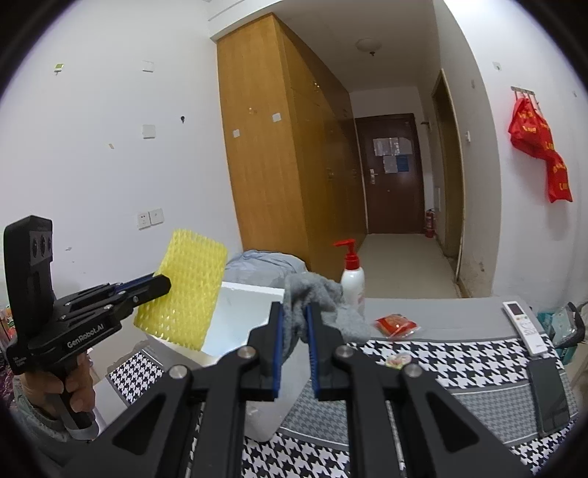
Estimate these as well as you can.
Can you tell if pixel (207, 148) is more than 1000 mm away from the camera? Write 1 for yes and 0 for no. 1
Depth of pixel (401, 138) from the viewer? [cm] about 304.2 cm
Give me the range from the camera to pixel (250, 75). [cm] about 128.7 cm
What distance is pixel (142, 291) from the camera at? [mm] about 155 mm
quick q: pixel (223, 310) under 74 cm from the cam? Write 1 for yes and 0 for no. 1
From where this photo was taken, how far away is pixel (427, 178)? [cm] about 308.0 cm
